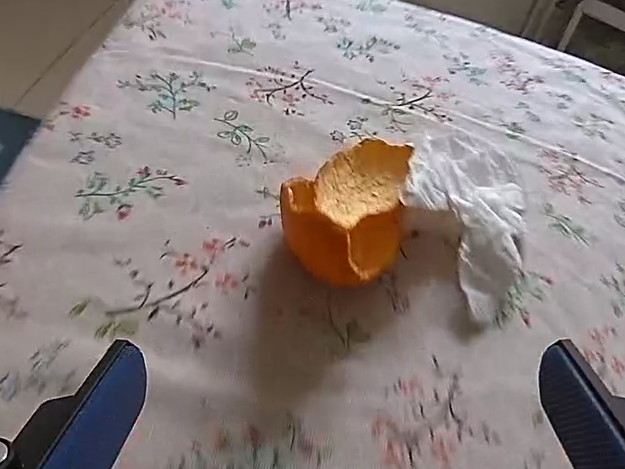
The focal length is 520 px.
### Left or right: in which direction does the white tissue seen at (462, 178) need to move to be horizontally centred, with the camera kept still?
Left

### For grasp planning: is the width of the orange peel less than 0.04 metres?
No

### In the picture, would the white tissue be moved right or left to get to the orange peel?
Left

